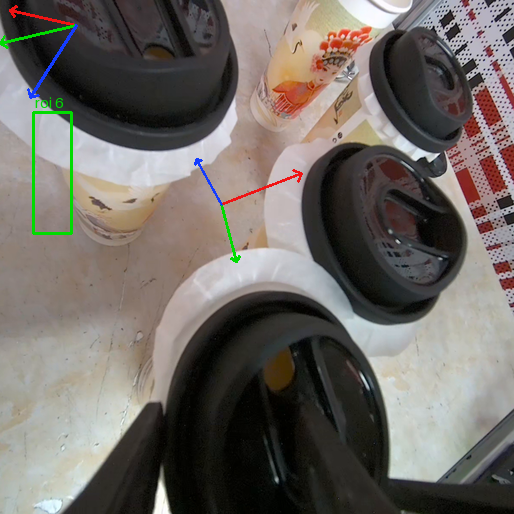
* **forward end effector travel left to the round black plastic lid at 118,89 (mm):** 43
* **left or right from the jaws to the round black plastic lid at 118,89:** left
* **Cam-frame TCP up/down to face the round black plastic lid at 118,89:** up
